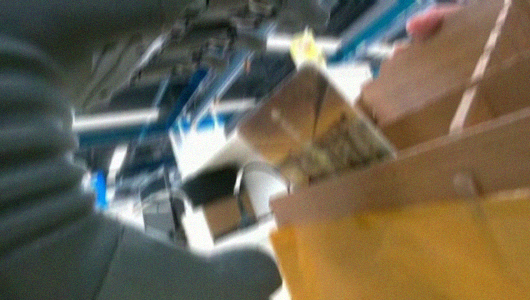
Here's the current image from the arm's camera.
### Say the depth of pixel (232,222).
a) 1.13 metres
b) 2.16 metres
a)

